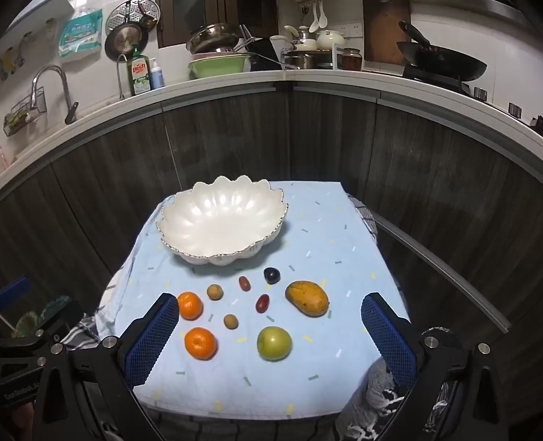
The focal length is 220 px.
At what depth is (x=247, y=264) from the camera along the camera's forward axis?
419 mm

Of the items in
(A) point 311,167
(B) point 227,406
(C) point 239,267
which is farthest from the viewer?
(A) point 311,167

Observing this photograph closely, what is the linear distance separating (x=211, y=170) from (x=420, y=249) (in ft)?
2.284

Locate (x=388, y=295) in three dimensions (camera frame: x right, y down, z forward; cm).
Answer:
(20.3, 12.8, 32.8)

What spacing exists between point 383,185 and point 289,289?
1.282 ft

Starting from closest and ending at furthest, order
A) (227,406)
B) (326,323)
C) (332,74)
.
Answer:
(227,406)
(326,323)
(332,74)

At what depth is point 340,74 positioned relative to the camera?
47.2 cm

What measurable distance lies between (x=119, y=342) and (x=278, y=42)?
140.0 centimetres

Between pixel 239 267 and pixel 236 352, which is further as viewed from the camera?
pixel 239 267

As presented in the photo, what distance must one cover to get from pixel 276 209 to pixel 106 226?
0.589 metres

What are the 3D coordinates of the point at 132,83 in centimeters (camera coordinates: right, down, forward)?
(-63.6, -64.2, 72.7)

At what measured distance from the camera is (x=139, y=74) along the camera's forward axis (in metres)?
0.716

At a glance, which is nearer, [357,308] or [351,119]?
[357,308]

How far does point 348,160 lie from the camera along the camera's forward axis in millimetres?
615

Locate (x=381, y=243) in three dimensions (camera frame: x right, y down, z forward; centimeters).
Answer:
(33.4, 6.6, 60.8)

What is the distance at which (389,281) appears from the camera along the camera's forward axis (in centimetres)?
34.9

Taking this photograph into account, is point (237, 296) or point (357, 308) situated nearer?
point (357, 308)

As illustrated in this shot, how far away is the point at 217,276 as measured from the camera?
398 mm

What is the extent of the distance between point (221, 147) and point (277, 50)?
2.713 ft

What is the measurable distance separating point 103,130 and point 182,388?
65.7 centimetres

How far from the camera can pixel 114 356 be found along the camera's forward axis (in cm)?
5.3

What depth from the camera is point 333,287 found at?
0.361 m

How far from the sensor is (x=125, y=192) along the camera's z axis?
59.4cm
